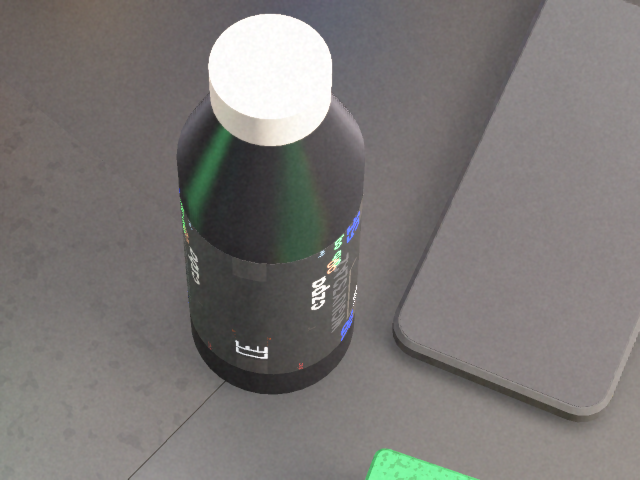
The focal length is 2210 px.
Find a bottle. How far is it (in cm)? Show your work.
Position in the image: (271, 209)
Endpoints: (180, 204), (362, 204)
Span in pixels = 362 - 180 = 182 px
True span ≈ 4.8 cm
Distance from the camera = focal length · true span / span in pixels = 2210 · 4.8 / 182 = 58.3 cm
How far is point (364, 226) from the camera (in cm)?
67.9
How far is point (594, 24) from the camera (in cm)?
70.5
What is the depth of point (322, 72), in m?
0.54
